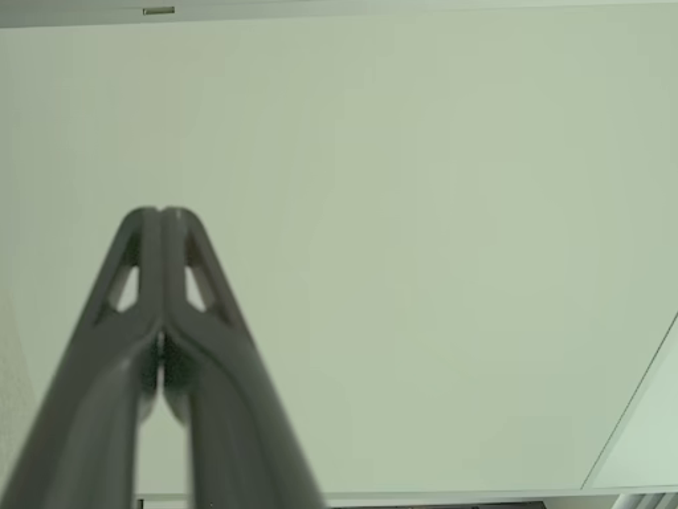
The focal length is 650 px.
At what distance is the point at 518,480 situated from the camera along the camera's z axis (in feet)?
4.176

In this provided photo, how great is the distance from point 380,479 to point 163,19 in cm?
88.2

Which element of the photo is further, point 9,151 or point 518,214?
point 518,214

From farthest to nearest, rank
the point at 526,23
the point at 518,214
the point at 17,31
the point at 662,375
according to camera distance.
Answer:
1. the point at 662,375
2. the point at 518,214
3. the point at 526,23
4. the point at 17,31

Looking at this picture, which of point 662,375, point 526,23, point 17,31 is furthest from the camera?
point 662,375

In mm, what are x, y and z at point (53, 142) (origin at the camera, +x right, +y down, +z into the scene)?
(-343, -136, 737)

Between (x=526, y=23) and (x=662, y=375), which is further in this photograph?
(x=662, y=375)

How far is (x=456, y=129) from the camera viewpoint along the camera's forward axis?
2.709 ft

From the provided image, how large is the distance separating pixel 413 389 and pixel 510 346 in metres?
0.152

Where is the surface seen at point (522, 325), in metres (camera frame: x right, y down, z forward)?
(0.247, 0.097, 1.040)

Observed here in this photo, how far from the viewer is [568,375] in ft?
3.687

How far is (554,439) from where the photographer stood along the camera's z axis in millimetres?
1220

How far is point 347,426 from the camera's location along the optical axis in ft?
3.708

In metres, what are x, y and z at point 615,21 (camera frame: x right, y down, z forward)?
(0.286, -0.250, 0.776)

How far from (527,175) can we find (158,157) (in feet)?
1.483

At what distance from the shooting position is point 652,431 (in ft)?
4.061

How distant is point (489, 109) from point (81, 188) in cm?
49.8

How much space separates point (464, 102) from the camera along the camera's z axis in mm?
805

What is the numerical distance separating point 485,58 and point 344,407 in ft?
1.913

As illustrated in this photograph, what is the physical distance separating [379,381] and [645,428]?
452mm

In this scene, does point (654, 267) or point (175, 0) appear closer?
point (175, 0)

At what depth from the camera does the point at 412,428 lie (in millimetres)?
1152

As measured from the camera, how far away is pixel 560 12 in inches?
29.82
